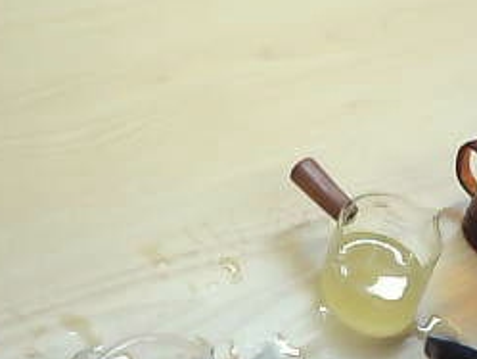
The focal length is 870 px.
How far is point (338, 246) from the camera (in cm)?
49.5
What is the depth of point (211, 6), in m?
0.72
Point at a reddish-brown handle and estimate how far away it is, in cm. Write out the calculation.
Location: (307, 173)
Opposite edges: (296, 163), (341, 207)
Apparent size = √((341 − 296)² + (207 − 163)²) = 63 px
Physical size ≈ 3.9 cm
Depth = focal length × physical size ÷ apparent size = 870 × 3.9 ÷ 63 = 53.9 cm
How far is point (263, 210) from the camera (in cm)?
55.3
